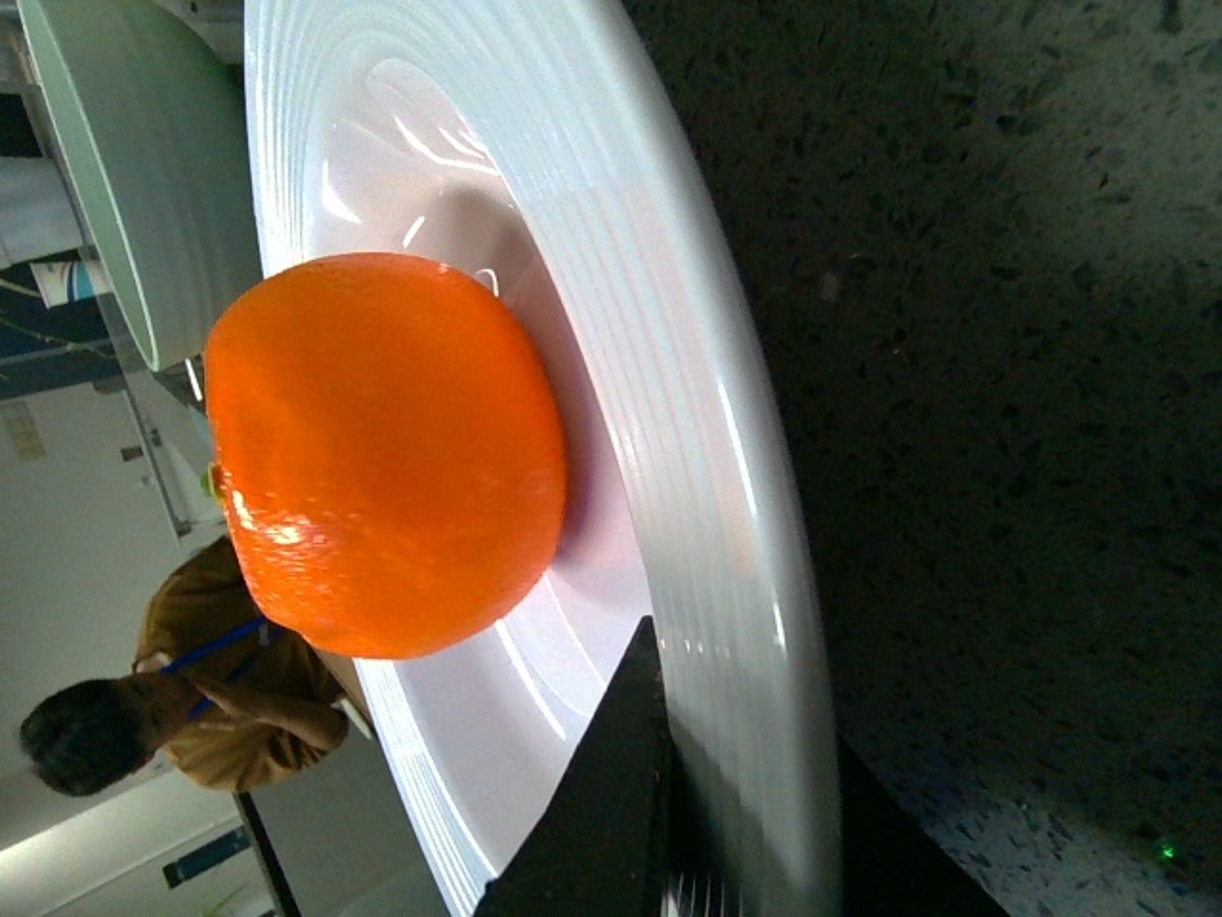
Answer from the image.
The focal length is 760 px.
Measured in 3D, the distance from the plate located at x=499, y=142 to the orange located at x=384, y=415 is 5 cm.
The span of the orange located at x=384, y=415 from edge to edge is 5 cm.
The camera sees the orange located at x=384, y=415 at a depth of 11 cm.
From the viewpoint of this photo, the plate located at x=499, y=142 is 7 cm away.
